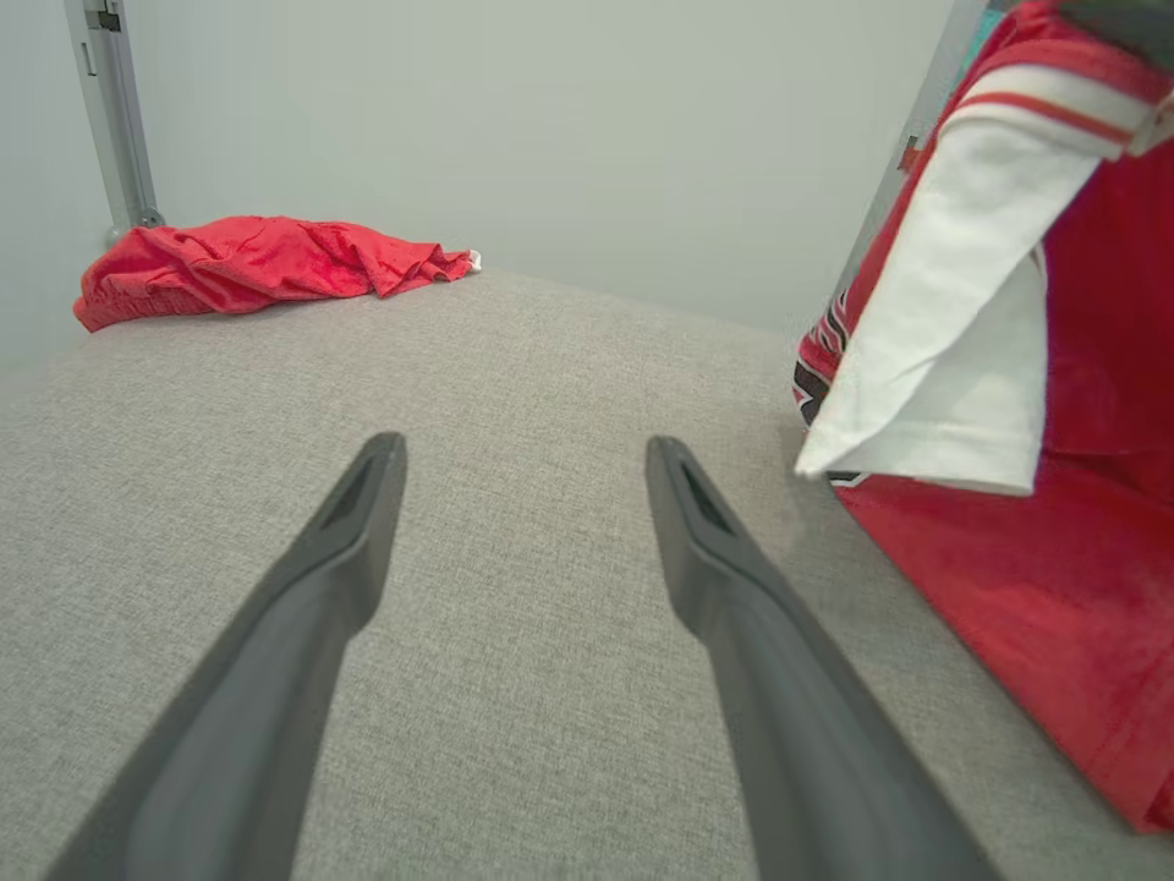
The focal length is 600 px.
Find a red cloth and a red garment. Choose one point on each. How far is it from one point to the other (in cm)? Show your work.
Red cloth: at (232, 264), depth ≈ 36.5 cm
Red garment: at (1086, 591), depth ≈ 21.7 cm
Gap across the image ≈ 42.2 cm
Depth gap = 36.5 - 21.7 = 14.8 cm
Distance = √(gap across the image² + depth gap²) = √(42.2² + 14.8²) = 44.7 cm
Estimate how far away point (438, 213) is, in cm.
80.3
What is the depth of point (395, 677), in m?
0.203
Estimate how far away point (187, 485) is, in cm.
25.9
